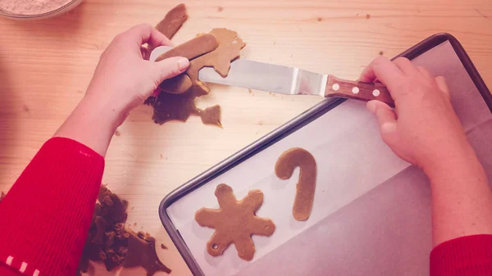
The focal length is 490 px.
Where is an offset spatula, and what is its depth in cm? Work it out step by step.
Position in the image: (289, 80)
Opposite edges: (149, 59), (390, 97)
Size in the image = √((390 - 149)² + (97 - 59)²) = 244 px
Physical size ≈ 29.5 cm
Depth = focal length × physical size / size in the image = 490 × 29.5 / 244 = 59.2 cm
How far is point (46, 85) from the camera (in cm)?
65.2
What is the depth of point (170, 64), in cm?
58.6
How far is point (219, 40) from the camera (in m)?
0.626
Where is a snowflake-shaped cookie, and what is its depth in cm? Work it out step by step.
Position in the image: (234, 222)
Opposite edges: (200, 225), (271, 219)
Size in the image = √((271 - 200)² + (225 - 219)²) = 71 px
Physical size ≈ 8.6 cm
Depth = focal length × physical size / size in the image = 490 × 8.6 / 71 = 59.4 cm
